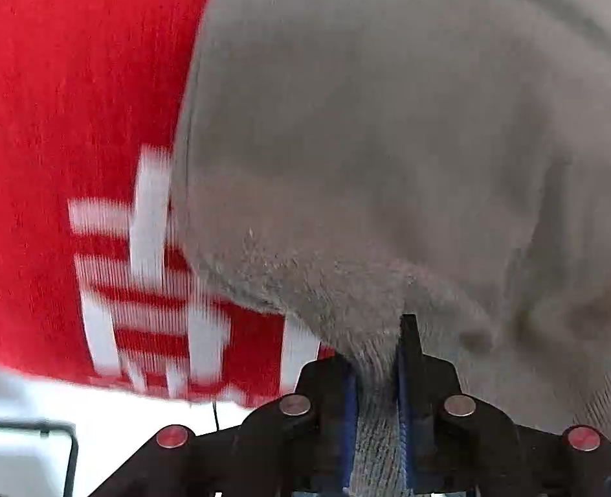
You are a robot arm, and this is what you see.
the depth at the point at (242, 34) (cm)? Round it. 17 cm
Does the photo show a small grey knitted garment? Yes or no? yes
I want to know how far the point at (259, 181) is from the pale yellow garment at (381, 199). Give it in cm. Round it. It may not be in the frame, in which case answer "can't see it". can't see it
